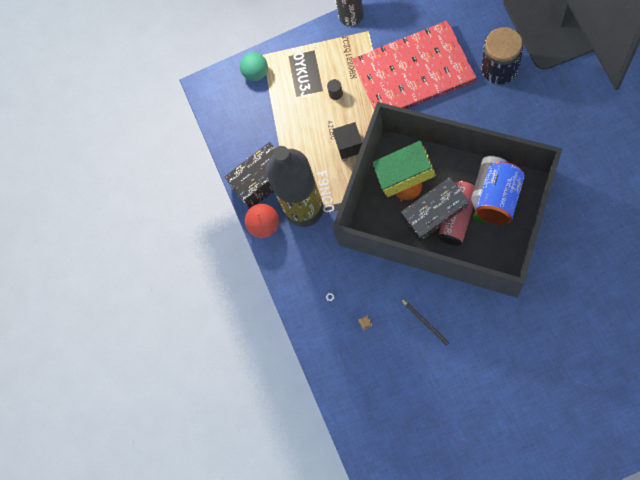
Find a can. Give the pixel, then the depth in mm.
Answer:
(500,193), 1675 mm

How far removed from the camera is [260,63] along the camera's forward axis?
1953 millimetres

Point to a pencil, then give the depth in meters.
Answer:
[425, 322], 1.772 meters

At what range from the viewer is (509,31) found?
1.835 metres

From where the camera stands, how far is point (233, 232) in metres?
2.546

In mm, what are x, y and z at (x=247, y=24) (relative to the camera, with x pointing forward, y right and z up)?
(2762, -237, 704)

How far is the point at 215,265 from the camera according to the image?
252.0 cm

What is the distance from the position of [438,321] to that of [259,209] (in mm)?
452

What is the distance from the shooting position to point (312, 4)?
275.4 centimetres

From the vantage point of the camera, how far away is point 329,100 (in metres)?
1.968

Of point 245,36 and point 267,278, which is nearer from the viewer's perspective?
point 267,278

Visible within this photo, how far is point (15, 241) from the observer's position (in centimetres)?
262.6

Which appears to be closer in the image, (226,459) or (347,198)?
(347,198)

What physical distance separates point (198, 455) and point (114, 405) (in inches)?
11.44

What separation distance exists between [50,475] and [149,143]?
1036mm

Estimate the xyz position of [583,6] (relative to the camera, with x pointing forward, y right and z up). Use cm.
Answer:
(174.3, 54.4, 48.2)

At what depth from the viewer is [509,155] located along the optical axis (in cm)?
182.8

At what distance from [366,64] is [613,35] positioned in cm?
55.9

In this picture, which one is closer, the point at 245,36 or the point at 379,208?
the point at 379,208
